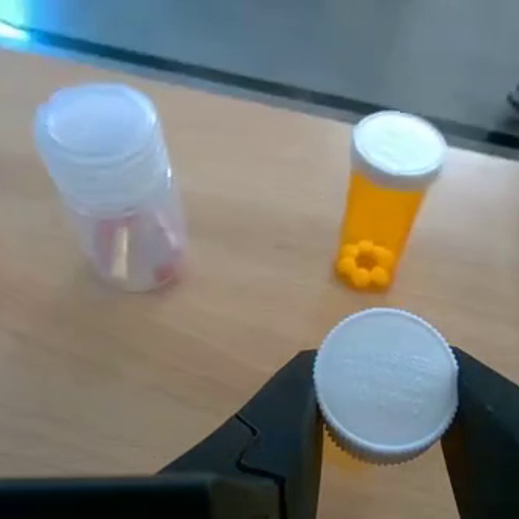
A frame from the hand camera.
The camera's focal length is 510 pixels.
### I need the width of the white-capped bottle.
about 25 mm

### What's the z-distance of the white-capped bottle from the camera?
about 91 mm

